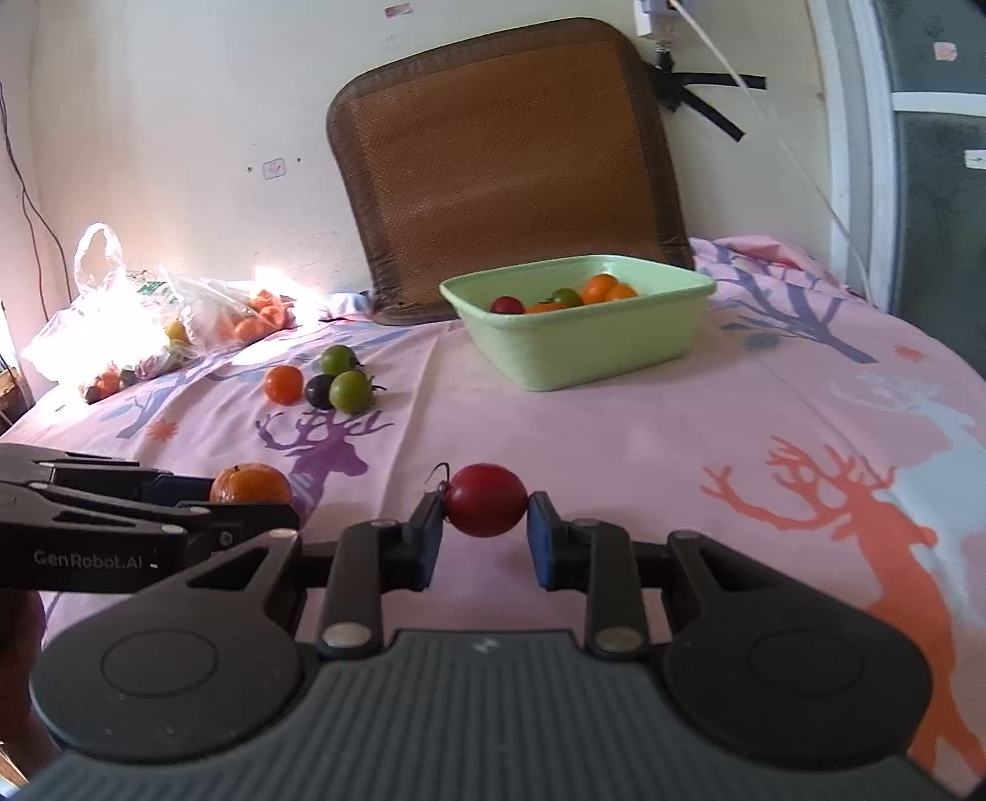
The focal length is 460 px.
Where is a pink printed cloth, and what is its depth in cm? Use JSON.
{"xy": [816, 435], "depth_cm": 19.5}
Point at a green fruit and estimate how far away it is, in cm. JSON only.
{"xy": [350, 393], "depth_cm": 28.5}
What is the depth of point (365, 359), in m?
0.382
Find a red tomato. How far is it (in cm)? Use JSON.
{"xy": [484, 496], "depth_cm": 13.3}
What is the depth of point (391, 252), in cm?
54.4
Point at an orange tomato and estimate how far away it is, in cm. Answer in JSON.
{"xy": [285, 382], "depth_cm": 31.9}
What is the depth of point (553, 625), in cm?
13.9
